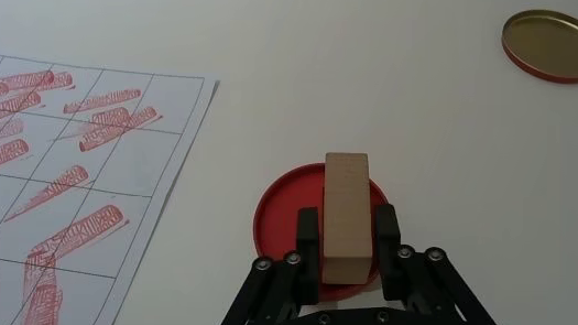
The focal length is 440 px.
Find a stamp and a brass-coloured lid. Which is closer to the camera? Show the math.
Stamp: at (347, 213), depth: about 16.4 cm
Brass-coloured lid: at (553, 44), depth: about 29.1 cm
Depths: 16.4 < 29.1
Closer: stamp
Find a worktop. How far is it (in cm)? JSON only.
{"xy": [315, 9], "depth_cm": 31.1}
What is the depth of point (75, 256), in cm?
19.8
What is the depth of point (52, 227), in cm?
20.6
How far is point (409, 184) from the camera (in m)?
0.227
